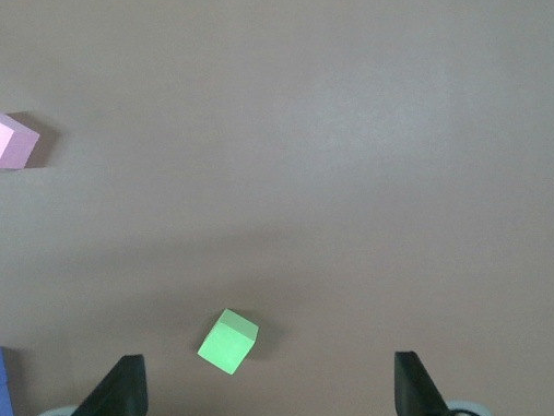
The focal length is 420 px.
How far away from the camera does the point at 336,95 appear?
2.043 feet

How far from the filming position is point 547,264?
24.59 inches

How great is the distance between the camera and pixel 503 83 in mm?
606

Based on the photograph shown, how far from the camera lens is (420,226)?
0.63 meters

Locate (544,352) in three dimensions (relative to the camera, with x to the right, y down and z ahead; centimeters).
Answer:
(41.9, 22.6, 63.7)

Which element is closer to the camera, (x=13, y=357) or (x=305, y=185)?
(x=305, y=185)

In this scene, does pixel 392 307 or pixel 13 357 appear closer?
pixel 392 307

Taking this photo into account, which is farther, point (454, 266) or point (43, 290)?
point (43, 290)

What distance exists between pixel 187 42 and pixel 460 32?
0.40 m

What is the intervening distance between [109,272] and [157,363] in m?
0.16

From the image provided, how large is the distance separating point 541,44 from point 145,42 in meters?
0.58

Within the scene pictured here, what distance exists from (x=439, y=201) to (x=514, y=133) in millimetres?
150

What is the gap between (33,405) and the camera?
0.69 meters

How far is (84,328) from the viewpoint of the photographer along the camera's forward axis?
2.220 feet

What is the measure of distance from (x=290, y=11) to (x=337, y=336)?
497 mm

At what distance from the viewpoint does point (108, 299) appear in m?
0.67

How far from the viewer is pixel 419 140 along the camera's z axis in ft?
2.04

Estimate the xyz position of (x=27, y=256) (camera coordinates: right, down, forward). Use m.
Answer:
(-0.385, 0.074, 0.672)

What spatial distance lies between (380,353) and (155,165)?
452 millimetres

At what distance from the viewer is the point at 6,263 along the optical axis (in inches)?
26.56

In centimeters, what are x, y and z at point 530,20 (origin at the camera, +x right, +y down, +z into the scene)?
(37.3, -27.7, 59.5)
